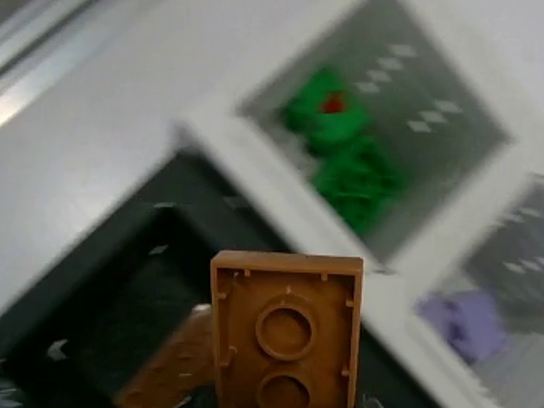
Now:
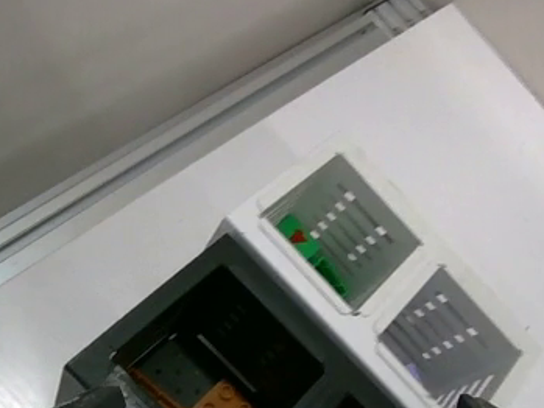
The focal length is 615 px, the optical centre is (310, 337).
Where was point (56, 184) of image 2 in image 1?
[18, 11]
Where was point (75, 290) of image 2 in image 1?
[39, 177]
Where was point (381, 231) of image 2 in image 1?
[450, 107]
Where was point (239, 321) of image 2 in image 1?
hidden
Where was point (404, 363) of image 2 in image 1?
[477, 275]
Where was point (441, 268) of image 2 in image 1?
[539, 181]
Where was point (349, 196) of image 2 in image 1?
[404, 51]
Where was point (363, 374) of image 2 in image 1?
[386, 362]
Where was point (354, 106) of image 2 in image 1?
out of view
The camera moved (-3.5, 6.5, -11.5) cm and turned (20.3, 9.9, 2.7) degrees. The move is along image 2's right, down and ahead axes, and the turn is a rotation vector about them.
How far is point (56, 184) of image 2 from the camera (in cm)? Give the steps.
In image 1: (18, 11)
Lens distortion: too large to triangulate
Depth by eye ≈ 45.5 cm
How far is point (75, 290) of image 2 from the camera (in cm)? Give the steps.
In image 1: (39, 177)
Lens distortion: small
With the camera's turn undone = (39, 177) rotated by (-20.3, -9.9, -2.7) degrees = (-94, 411)
Shift in x = -94 - 75 = -169 px
Pixels from centre = -94 - 310 = -404 px
Depth = (focal length · move right - pixels from centre · move ahead) / shift = (615 · (-3.5) - (-404) · (-11.5)) / (-169) = (-2152.5 - 4646) / (-169) = -6798.5 / (-169) = 40.2 cm
